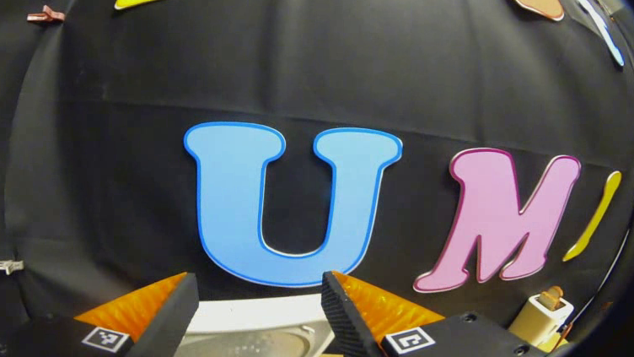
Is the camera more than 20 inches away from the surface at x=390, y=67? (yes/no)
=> no
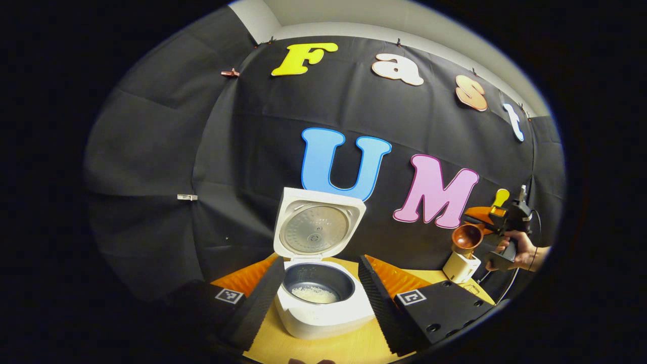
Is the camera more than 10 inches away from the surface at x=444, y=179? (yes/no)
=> yes
